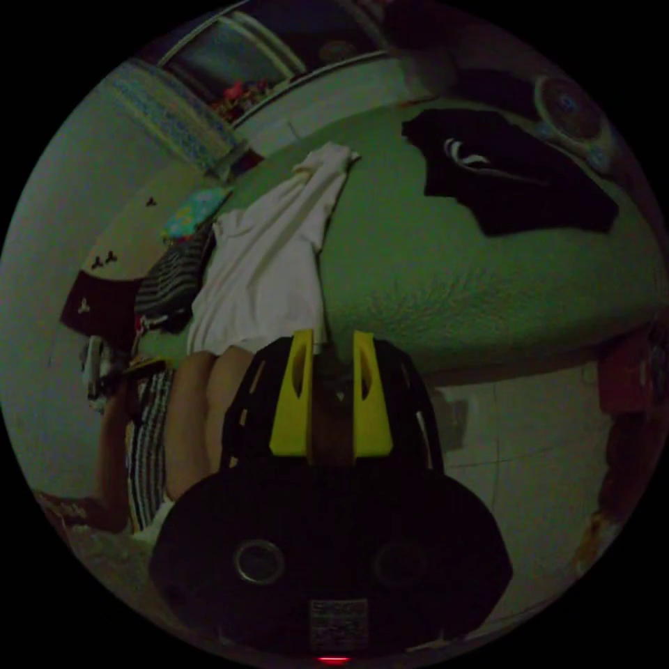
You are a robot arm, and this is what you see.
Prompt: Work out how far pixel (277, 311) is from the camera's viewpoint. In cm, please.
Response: about 31.4 centimetres

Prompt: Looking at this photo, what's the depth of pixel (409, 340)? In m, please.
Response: about 0.231 metres

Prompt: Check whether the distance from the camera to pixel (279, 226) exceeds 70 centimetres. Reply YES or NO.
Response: NO

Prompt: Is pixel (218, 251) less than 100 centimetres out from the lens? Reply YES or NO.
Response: YES

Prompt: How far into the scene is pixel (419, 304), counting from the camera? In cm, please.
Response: about 21.6 centimetres

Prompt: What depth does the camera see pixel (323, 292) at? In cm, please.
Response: about 28.1 centimetres

